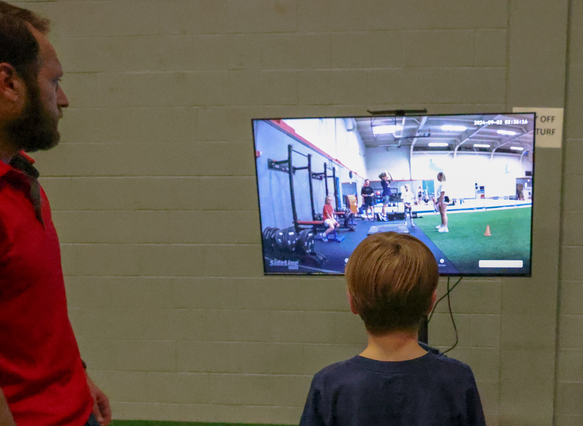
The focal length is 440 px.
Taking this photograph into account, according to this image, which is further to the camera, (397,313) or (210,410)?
(210,410)

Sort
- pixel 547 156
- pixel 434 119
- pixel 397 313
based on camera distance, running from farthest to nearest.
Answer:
pixel 547 156 → pixel 434 119 → pixel 397 313

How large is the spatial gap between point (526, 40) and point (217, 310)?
2163 millimetres

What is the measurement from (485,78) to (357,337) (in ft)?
5.02

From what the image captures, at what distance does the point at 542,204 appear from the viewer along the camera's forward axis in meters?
2.27

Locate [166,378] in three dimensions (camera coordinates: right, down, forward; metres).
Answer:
(-0.74, 0.98, 2.60)

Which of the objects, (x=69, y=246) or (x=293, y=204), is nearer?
(x=293, y=204)

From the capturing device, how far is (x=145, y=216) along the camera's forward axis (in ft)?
8.23

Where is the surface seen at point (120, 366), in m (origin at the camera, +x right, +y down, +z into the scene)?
(-1.02, 0.91, 2.62)

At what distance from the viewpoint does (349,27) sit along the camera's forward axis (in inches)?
90.0

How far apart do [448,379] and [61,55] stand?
2.51 metres

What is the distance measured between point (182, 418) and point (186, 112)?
1784mm

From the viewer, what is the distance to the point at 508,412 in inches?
94.8

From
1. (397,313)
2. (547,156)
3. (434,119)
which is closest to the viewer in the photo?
(397,313)

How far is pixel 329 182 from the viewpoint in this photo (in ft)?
6.28

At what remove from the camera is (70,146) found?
8.19 feet

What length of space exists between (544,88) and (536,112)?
0.42 feet

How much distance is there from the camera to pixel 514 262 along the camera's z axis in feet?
6.35

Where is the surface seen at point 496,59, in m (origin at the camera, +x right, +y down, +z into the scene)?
(1.04, -0.78, 2.23)

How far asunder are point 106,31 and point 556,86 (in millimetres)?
2376

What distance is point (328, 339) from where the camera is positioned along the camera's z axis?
97.4 inches

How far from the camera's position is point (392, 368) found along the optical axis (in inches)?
41.4

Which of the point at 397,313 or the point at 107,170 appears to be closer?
the point at 397,313
